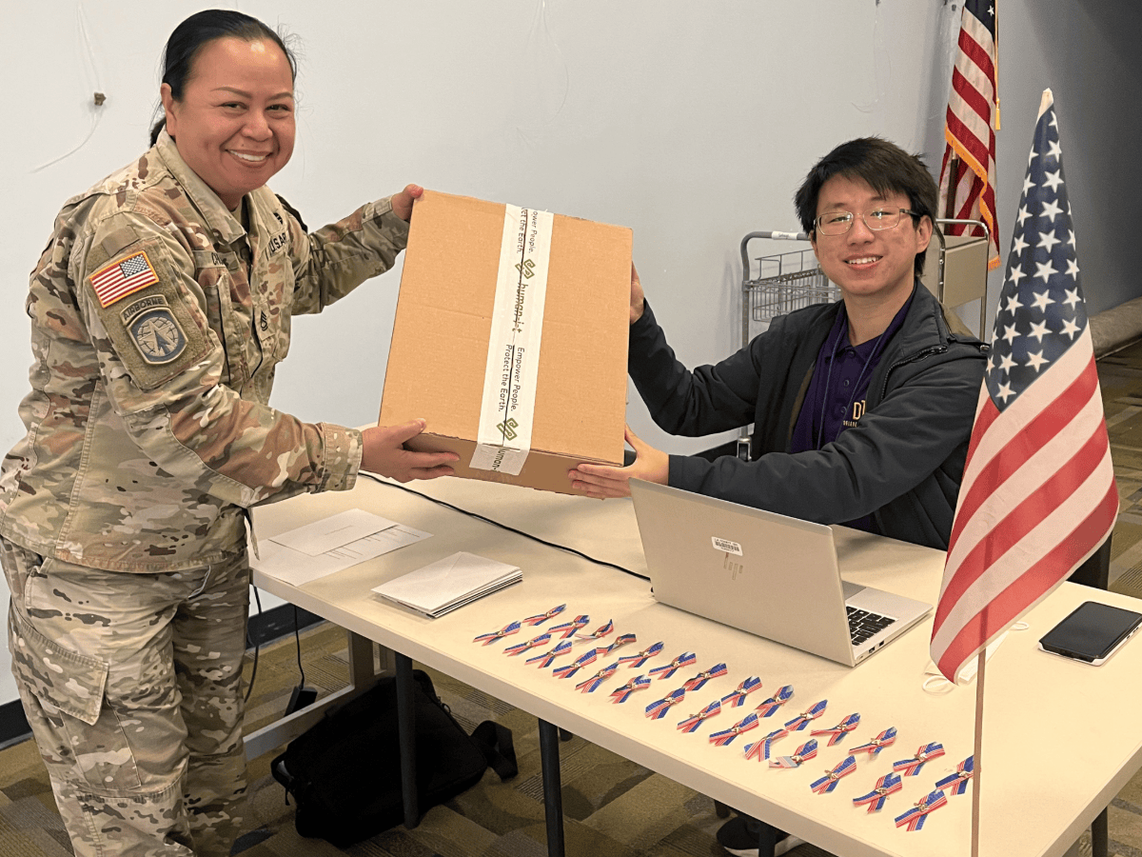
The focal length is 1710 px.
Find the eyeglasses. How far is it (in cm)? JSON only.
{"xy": [869, 218], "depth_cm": 248.1}
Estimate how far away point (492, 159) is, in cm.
379.4
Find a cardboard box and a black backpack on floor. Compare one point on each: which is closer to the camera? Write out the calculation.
Cardboard box: at (473, 324), depth ~ 233.8 cm
Black backpack on floor: at (371, 764), depth ~ 291.6 cm
Compare the depths: 233.8 < 291.6
Closer: cardboard box
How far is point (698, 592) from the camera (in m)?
2.22
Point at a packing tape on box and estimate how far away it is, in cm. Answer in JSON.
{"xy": [514, 343], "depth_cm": 232.9}
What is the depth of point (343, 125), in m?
3.45
